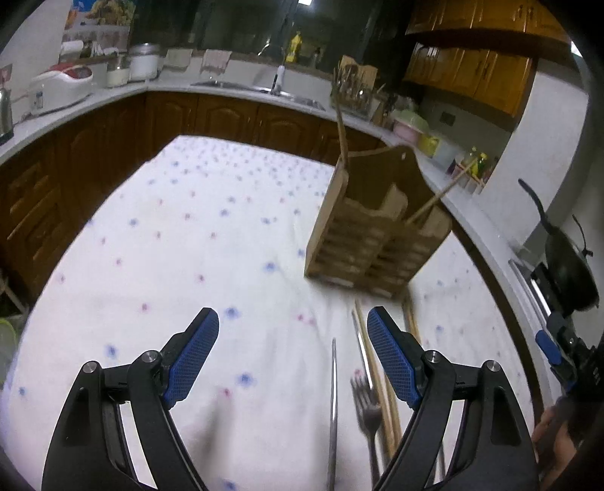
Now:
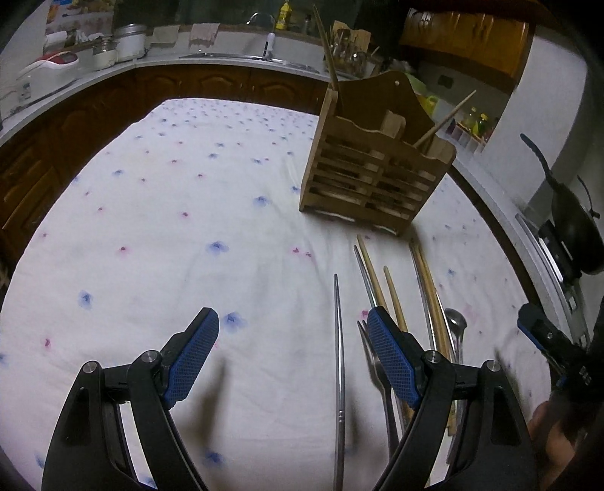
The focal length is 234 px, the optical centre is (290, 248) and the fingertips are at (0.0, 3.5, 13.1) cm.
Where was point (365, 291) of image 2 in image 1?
[359, 352]
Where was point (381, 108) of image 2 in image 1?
[386, 182]
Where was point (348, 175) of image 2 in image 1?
[351, 248]
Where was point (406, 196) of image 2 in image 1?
[402, 265]
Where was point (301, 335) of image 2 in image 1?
[301, 393]
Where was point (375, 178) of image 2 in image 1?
[375, 251]
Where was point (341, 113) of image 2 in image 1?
[349, 192]
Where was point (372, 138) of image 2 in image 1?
[376, 219]
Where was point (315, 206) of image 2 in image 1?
[319, 273]
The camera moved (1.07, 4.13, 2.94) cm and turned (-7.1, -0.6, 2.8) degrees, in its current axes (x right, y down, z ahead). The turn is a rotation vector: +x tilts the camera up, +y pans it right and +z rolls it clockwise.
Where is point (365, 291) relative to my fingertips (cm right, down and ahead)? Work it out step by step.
In image 1: (359, 352)
Lens distortion: too large to triangulate
Depth ~ 21.0 cm
Right of the camera ~ 7.1 cm
Down from the camera ~ 4.0 cm
Offset = (right, down, depth) - fingertips = (7.1, 4.0, 21.0) - (0.0, 3.5, 13.1) = (7.1, 0.5, 7.9) cm
Would closing now pinch that exact spot? no
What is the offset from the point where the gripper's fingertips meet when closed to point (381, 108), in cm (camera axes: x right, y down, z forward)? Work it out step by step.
In image 1: (386, 182)
Lens distortion: too large to triangulate
Depth ~ 21.8 cm
Right of the camera ~ 10.3 cm
Down from the camera ~ -15.9 cm
Offset = (right, down, depth) - fingertips = (10.3, -15.9, 21.8) - (0.0, 3.5, 13.1) = (10.3, -19.4, 8.7) cm
Would closing now pinch that exact spot? no
